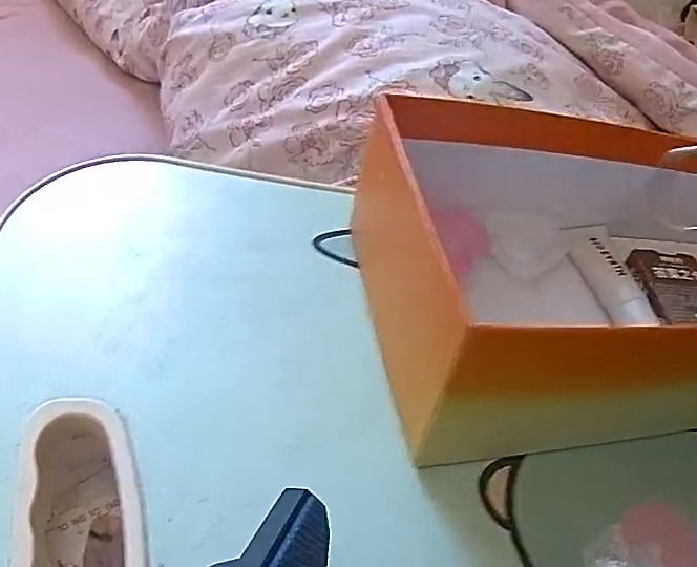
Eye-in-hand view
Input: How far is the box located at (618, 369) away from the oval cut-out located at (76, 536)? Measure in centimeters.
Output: 17.6 centimeters
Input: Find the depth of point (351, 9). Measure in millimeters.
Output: 515 millimeters
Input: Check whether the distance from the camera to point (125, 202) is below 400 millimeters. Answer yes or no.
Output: yes
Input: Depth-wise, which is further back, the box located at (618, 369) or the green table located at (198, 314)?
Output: the green table
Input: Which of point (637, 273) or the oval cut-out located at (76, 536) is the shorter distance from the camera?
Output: the oval cut-out located at (76, 536)
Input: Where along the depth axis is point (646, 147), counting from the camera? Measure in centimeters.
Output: 28.6 centimeters
